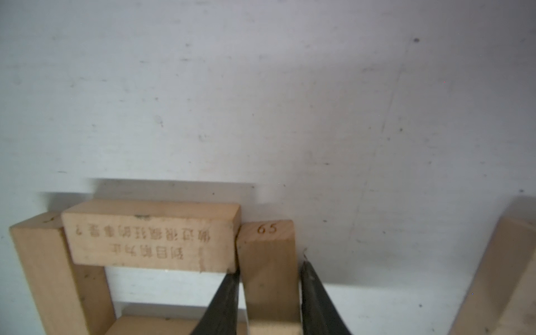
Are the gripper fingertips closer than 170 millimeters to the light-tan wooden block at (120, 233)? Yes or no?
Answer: Yes
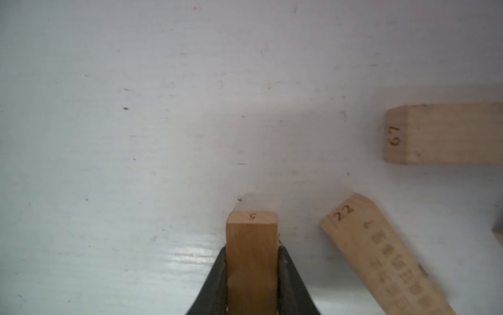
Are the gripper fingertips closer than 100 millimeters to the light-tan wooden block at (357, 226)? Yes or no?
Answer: Yes
